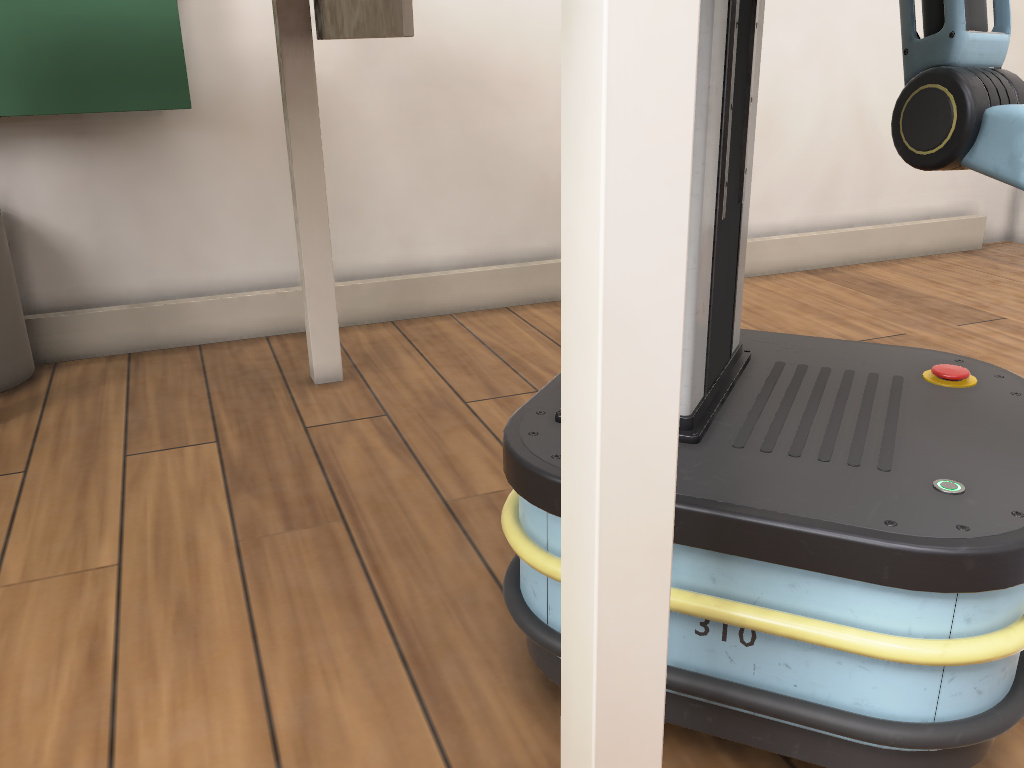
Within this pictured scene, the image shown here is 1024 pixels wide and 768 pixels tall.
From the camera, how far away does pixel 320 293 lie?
5.026 feet

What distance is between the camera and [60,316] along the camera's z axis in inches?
66.80

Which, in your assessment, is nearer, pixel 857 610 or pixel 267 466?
pixel 857 610

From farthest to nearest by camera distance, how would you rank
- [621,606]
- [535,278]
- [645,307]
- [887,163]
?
[887,163]
[535,278]
[621,606]
[645,307]

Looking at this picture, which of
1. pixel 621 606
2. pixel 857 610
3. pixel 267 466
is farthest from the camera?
pixel 267 466

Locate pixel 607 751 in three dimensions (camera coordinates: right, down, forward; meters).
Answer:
(0.059, 0.226, 0.560)

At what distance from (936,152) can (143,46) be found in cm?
130.8

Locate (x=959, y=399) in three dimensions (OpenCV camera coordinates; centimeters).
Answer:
(40.3, 1.4, 82.0)

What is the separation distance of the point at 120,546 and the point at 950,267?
6.650 ft

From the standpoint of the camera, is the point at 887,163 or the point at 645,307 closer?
the point at 645,307

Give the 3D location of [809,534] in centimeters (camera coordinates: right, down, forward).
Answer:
(20.1, 10.2, 61.5)

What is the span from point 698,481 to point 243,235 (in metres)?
1.371

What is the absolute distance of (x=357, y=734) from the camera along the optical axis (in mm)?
783

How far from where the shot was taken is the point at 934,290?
2082 millimetres

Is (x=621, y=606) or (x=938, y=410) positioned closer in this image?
(x=621, y=606)

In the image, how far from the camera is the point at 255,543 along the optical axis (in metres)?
1.085

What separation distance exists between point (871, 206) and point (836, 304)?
50.4 cm

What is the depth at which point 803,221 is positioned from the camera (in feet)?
7.497

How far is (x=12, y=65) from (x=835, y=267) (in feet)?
6.038

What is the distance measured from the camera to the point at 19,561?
105.7cm

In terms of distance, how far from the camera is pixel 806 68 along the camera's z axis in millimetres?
2145

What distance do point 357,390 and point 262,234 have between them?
0.476m

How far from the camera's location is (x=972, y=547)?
0.588 metres
